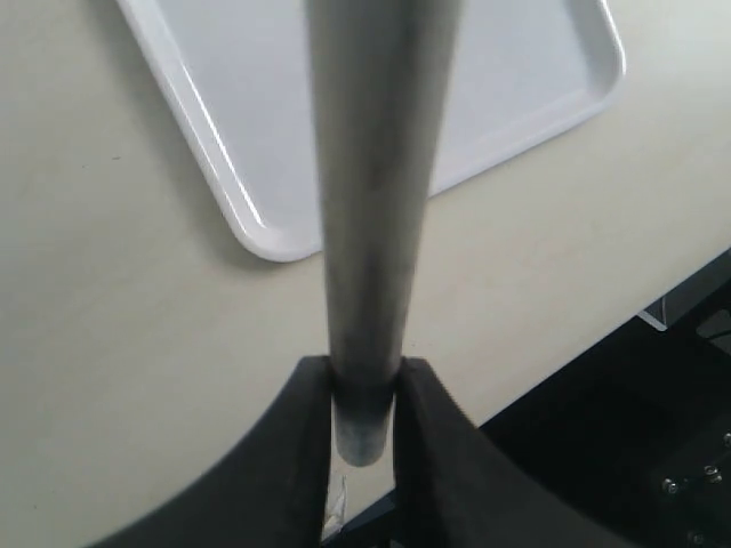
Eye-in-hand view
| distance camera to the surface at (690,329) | 20.4 in. |
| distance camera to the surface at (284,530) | 2.4 in. |
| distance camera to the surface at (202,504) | 2.6 in. |
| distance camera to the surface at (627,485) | 14.7 in. |
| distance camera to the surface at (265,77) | 12.5 in. |
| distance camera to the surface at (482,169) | 13.3 in. |
